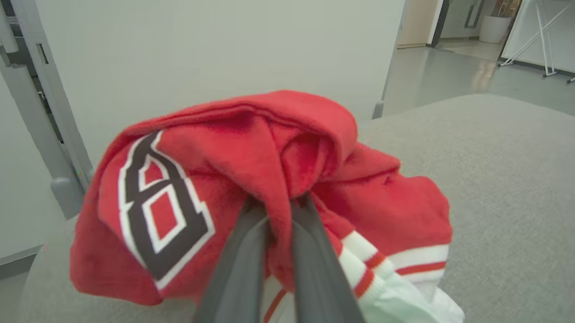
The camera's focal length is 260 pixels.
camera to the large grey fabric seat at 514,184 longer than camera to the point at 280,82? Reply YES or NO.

NO.

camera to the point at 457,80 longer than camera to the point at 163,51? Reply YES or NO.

YES.

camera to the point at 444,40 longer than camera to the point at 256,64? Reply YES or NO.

YES.

